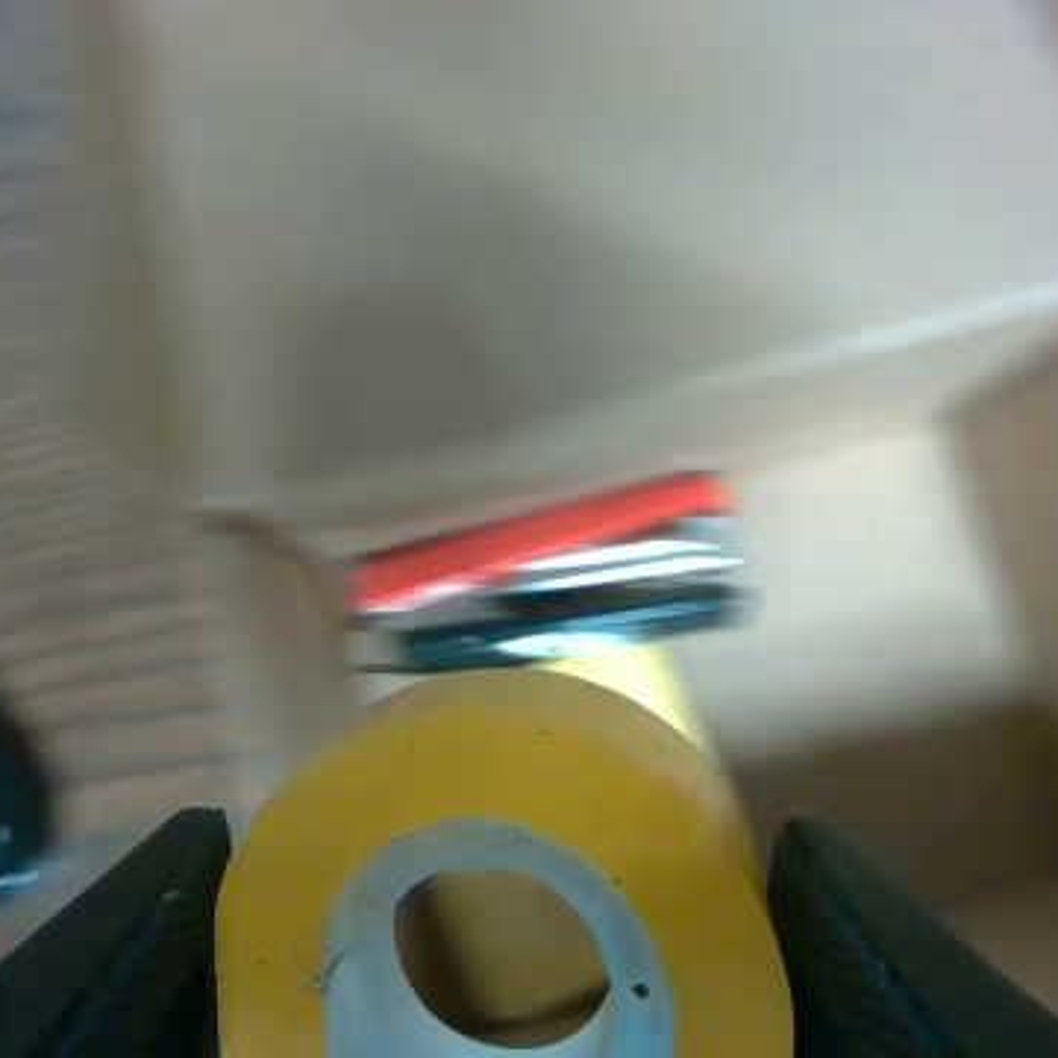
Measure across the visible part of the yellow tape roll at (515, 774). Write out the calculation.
Physical size ≈ 4.3 cm
Edge pixels: (233, 864), (753, 864)
Size in pixels = 753 - 233 = 520 px
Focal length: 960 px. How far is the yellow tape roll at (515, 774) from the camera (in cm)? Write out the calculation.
Distance = focal length × physical size / size in pixels = 960 × 4.3 / 520 = 7.9 cm
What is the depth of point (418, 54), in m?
0.20
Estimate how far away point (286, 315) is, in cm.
18.8
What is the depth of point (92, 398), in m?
0.29
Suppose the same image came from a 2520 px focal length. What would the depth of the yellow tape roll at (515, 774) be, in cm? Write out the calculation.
Distance = focal length × physical size / size in pixels = 2520 × 4.3 / 520 = 20.8 cm
